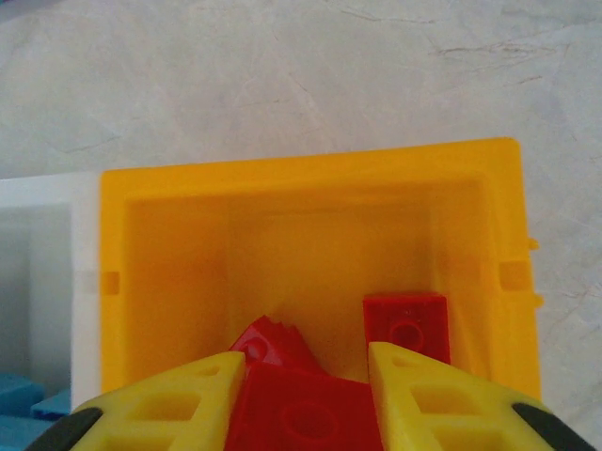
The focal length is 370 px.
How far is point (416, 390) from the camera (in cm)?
6.9
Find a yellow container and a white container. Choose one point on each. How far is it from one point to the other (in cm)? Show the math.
Yellow container: at (216, 246), depth ≈ 16.8 cm
White container: at (68, 207), depth ≈ 11.6 cm
Gap across the image ≈ 3.9 cm
Depth gap = 16.8 − 11.6 = 5.2 cm
Total distance = √(gap across the image² + depth gap²) = √(3.9² + 5.2²) = 6.5 cm
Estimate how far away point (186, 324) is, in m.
0.141
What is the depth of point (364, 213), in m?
0.171
